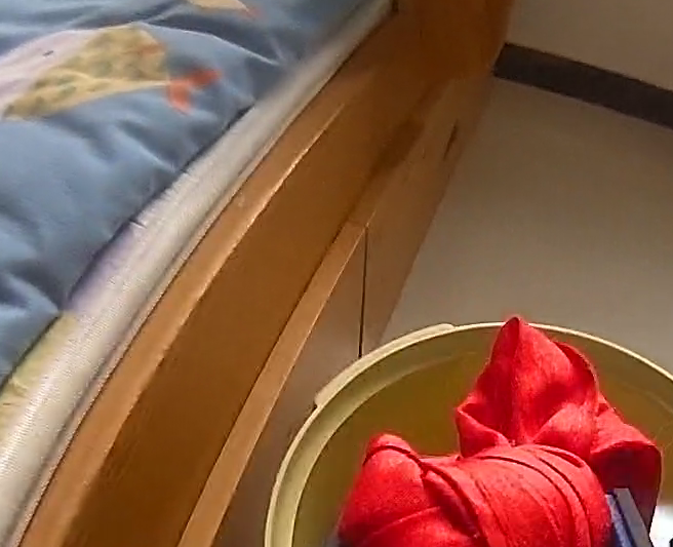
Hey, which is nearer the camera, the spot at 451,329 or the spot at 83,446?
Between the spot at 451,329 and the spot at 83,446, the lens is nearest to the spot at 83,446.

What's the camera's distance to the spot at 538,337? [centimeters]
From the lens, the spot at 538,337 is about 13.4 centimetres away.

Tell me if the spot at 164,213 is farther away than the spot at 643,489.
yes

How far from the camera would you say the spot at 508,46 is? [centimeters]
Along the camera's viewing axis, the spot at 508,46 is 110.5 centimetres out.

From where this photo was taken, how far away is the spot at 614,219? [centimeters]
The spot at 614,219 has a depth from the camera of 87.5 centimetres.

